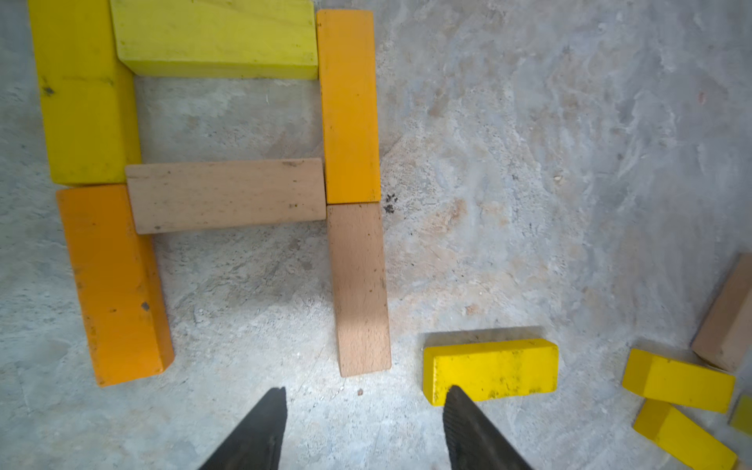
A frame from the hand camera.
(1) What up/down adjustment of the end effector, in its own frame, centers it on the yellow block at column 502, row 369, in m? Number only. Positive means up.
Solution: -0.051
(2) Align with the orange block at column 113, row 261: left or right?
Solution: left
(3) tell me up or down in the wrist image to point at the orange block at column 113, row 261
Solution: up
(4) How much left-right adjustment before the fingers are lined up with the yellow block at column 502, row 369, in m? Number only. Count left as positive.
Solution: -0.087
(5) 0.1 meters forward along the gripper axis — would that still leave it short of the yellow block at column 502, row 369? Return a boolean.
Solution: false
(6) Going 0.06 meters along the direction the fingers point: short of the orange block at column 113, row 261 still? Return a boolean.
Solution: false
